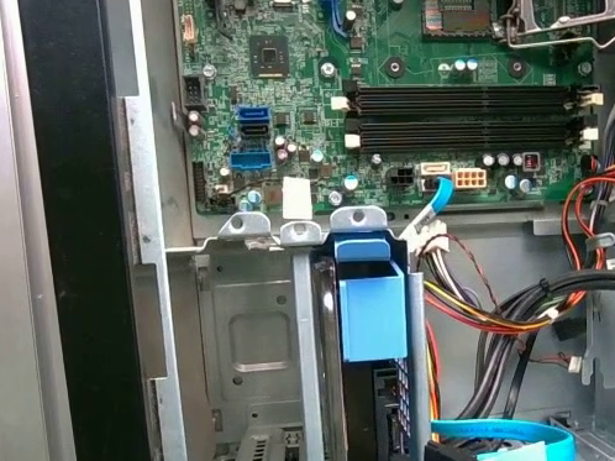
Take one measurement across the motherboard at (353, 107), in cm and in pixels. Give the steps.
Actual size ≈ 23.9 cm
Edge pixels: (183, 107), (590, 107)
Size in the image = 590 - 183 = 407 px
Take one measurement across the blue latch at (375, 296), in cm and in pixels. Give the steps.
Actual size ≈ 2.1 cm
Edge pixels: (339, 299), (404, 294)
Size in the image = √((404 - 339)² + (299 - 294)²) = 65 px
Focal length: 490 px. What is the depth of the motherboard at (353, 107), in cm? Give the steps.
Depth = focal length × actual size / size in the image = 490 × 23.9 / 407 = 28.8 cm
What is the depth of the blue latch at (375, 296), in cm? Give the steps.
Depth = focal length × actual size / size in the image = 490 × 2.1 / 65 = 15.8 cm
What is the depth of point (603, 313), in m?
0.277
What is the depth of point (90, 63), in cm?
12.3
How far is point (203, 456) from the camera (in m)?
0.267
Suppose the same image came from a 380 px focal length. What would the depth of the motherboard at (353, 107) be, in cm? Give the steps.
Depth = focal length × actual size / size in the image = 380 × 23.9 / 407 = 22.3 cm
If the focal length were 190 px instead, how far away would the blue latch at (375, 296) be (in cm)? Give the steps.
Depth = focal length × actual size / size in the image = 190 × 2.1 / 65 = 6.1 cm
